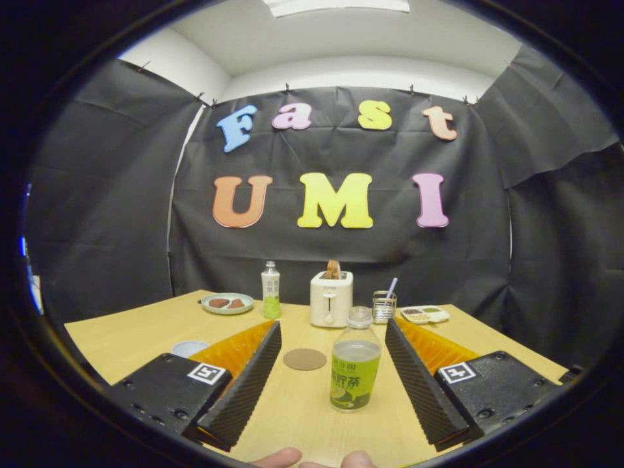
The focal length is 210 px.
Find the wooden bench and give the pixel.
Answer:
[128, 338]

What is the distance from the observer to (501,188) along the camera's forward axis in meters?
0.652

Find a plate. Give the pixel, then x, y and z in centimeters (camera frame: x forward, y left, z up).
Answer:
[227, 303], at (70.8, 32.6, -29.5)

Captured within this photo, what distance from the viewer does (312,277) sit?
874mm

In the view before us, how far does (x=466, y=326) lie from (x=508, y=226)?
0.604m

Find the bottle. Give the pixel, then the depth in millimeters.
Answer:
[355, 361], 180 millimeters

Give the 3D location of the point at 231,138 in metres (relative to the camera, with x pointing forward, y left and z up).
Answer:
(1.045, 0.488, 0.638)

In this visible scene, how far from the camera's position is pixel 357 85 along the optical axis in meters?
0.962

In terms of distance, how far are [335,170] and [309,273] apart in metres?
0.542

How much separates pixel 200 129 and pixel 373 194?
1.249 metres

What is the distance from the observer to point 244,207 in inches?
37.99

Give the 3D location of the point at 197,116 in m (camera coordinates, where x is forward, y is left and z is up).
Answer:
(1.104, 0.868, 0.980)

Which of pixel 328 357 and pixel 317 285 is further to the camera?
pixel 317 285

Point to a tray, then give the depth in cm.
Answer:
(425,314), 55.2 cm

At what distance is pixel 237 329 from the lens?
1.721ft

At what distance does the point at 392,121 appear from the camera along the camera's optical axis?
2.913ft

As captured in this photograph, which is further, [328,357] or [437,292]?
[437,292]

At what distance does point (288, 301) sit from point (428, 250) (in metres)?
0.656

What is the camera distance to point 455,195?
76.2 cm

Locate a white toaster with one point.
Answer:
(331, 298)

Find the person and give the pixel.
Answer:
[287,457]

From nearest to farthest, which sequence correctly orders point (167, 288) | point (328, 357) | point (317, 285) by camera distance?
1. point (328, 357)
2. point (317, 285)
3. point (167, 288)

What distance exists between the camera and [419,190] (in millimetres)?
823
